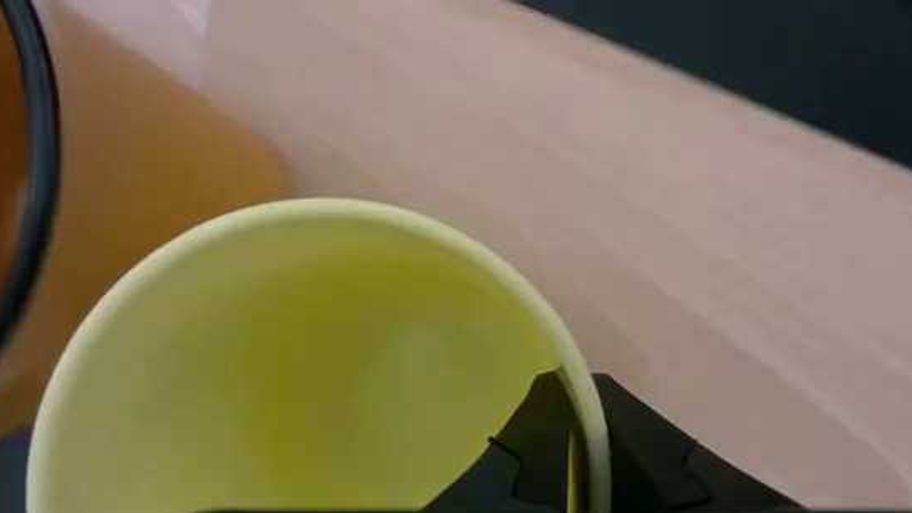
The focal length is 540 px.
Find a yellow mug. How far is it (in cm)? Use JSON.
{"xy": [302, 362], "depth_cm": 13.3}
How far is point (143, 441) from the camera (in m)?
0.10
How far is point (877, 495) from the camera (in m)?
0.17
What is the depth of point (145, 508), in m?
0.10
